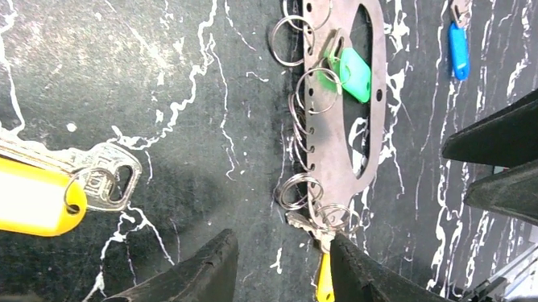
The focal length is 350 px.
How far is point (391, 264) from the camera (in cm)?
29.5
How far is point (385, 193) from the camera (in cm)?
26.5
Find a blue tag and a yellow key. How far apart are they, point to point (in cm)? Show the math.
Blue tag: at (456, 32), depth ≈ 28.1 cm
Yellow key: at (10, 197), depth ≈ 11.0 cm
Gap in the image plane ≈ 26.3 cm
Depth gap = 28.1 - 11.0 = 17.1 cm
Distance = √(gap in the image plane² + depth gap²) = √(26.3² + 17.1²) = 31.4 cm
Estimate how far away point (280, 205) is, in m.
0.195
